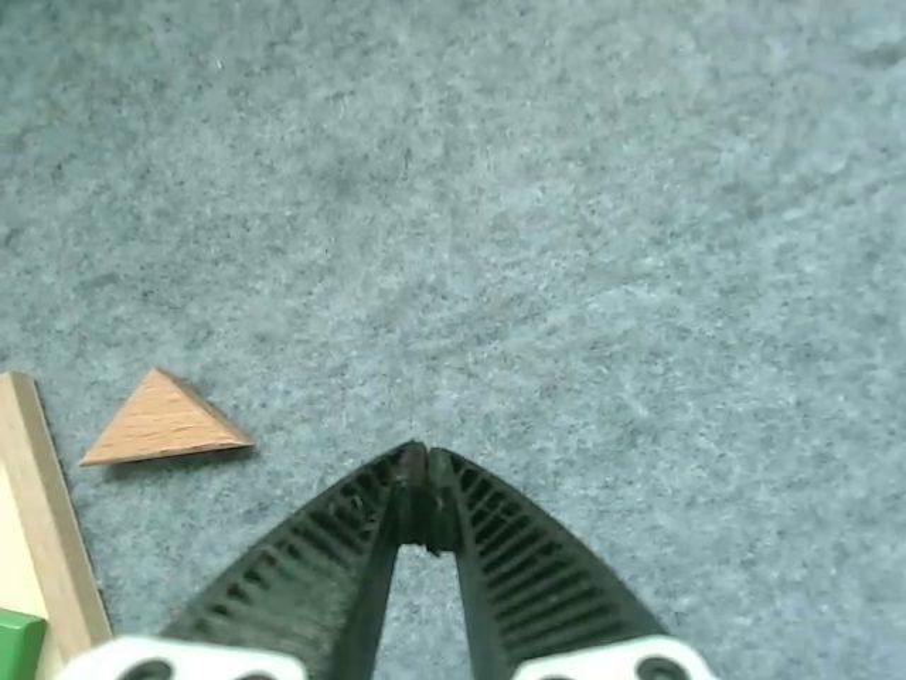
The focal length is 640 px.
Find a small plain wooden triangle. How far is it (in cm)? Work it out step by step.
Position in the image: (164, 421)
Edges: (154, 368), (165, 457)
Size in pixels = √((165 − 154)² + (457 − 368)²) = 90 px
True size ≈ 2.5 cm
Distance = focal length × true size / size in pixels = 640 × 2.5 / 90 = 17.8 cm
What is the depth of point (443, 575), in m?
0.168
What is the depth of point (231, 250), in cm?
19.2
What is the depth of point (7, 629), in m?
0.170
